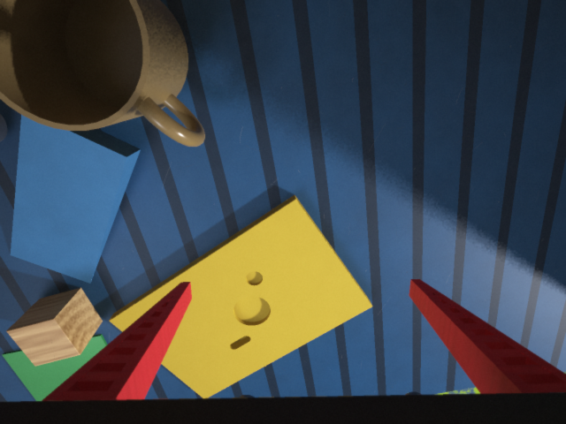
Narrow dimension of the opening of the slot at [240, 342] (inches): 0.4
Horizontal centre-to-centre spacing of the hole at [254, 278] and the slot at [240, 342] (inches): 3.2
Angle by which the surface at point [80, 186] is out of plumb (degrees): 79
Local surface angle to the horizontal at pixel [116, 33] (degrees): 0
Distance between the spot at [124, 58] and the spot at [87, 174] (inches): 3.5
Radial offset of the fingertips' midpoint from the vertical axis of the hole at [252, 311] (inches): 4.9
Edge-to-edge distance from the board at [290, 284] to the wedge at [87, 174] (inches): 1.5
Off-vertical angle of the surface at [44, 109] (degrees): 0
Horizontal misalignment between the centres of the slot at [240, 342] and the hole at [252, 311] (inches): 1.7
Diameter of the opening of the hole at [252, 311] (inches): 1.4
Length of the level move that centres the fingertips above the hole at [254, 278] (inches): 3.4
